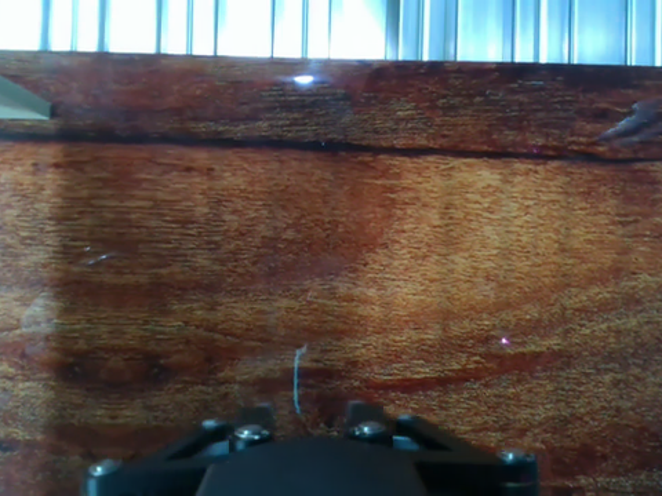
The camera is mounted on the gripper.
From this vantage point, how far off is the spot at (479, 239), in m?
0.425m.
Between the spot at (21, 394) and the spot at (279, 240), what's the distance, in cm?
20.3cm.
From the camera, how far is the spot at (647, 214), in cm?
42.7cm.
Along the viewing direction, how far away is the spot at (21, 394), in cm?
42.0cm.
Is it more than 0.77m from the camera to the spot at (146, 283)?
No.
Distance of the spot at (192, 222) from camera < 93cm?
Yes.
